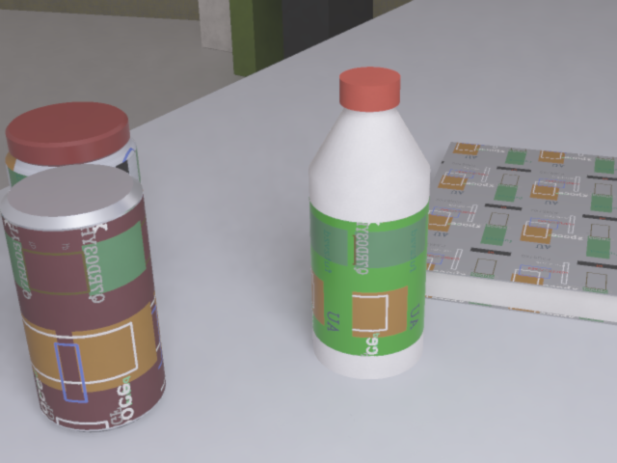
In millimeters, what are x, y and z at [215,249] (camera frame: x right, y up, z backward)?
(-64, -12, -630)

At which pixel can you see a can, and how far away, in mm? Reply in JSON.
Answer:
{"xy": [86, 294], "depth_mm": 423}

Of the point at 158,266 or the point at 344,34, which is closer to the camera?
the point at 158,266

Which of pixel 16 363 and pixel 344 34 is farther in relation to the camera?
pixel 344 34

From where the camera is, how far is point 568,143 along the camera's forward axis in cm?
78.0

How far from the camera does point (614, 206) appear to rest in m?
0.627

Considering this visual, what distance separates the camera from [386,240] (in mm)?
458

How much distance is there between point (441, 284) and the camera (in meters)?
0.563

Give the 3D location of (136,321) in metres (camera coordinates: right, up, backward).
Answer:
(-0.083, -0.044, -0.445)

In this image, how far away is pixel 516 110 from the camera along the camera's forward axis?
33.50 inches

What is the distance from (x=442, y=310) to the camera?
1.825ft

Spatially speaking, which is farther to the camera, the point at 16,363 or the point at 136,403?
the point at 16,363

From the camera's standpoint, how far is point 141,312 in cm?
44.7

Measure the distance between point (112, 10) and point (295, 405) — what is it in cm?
360.9

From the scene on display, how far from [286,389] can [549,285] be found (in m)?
0.169

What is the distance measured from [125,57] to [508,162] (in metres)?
2.819

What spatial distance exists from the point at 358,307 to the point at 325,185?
0.068 m

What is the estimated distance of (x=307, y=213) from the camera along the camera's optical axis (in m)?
0.675
